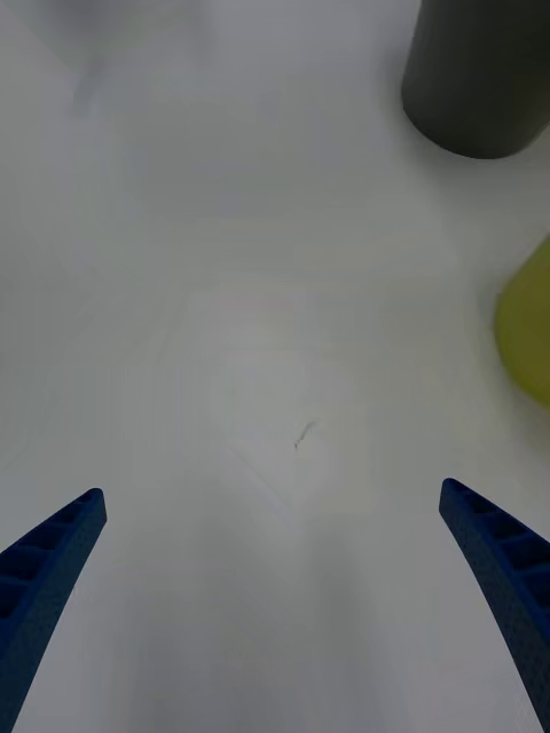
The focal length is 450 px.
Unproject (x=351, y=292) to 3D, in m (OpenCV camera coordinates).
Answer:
(0.071, -0.068, 0.394)

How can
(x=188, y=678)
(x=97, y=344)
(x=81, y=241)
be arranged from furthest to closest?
(x=81, y=241), (x=97, y=344), (x=188, y=678)

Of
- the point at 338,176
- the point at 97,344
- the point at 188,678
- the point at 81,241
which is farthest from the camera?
the point at 338,176

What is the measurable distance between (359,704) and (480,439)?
210mm

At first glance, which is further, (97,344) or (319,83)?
(319,83)

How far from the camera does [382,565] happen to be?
32.7 cm

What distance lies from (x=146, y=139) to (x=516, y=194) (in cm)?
36.4

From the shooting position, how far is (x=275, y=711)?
0.296 meters

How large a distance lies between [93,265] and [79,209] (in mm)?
60

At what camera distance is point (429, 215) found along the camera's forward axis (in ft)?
1.384

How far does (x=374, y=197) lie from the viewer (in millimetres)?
426

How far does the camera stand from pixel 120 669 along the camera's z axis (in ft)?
0.965

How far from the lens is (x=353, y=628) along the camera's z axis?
1.030 ft

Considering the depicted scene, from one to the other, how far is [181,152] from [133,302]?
164 mm

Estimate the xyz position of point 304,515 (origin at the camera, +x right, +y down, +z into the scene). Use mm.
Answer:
(25, 109, 335)

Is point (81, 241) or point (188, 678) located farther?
point (81, 241)

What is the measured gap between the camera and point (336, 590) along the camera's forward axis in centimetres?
32.1

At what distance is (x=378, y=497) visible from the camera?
1.121ft

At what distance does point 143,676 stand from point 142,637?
0.076 feet

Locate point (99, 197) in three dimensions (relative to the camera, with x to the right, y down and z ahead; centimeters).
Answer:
(-15.5, -15.7, 40.6)

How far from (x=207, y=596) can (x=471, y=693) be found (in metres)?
0.192

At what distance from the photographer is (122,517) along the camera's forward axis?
0.324 m

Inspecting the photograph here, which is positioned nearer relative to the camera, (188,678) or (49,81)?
(188,678)
